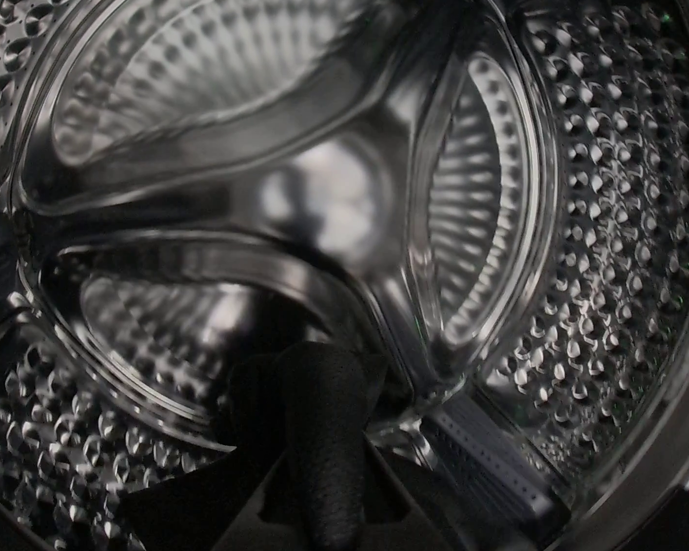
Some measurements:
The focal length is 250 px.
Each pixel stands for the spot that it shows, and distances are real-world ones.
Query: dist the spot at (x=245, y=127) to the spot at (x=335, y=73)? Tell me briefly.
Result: The distance is about 7.3 cm.
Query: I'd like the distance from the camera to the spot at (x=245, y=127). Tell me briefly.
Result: Depth: 14.3 cm.
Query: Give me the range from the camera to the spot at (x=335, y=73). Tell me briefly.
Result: Close to 15.1 cm.
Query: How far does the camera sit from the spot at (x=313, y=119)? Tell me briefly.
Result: I'd estimate 15.1 cm.
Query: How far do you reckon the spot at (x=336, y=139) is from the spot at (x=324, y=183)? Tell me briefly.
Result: Straight line: 3.1 cm.
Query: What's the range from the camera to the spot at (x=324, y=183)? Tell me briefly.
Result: About 16.9 cm.
